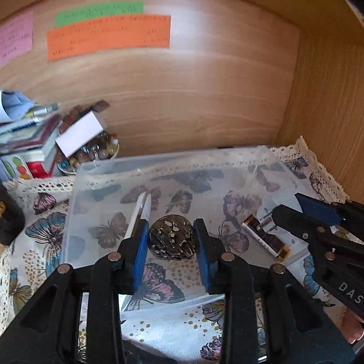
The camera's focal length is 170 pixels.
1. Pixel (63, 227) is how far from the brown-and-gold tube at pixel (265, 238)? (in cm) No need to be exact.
26 cm.
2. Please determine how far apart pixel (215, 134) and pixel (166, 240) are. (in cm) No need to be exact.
31 cm.
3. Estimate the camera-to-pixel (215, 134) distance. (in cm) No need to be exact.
37 cm.
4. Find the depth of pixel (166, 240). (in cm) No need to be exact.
10 cm.
